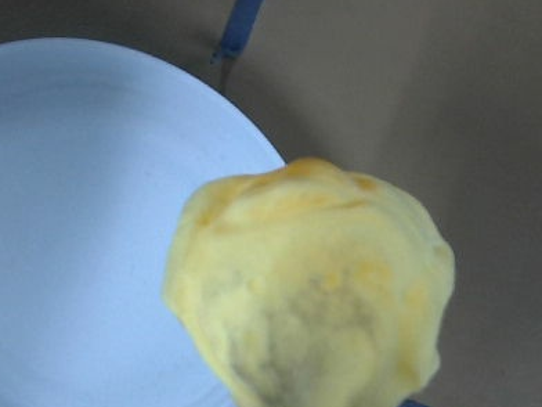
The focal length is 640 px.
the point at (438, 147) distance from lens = 26 cm
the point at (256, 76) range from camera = 26 cm
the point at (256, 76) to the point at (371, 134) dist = 5 cm
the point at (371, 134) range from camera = 26 cm
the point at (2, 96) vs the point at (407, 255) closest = the point at (407, 255)
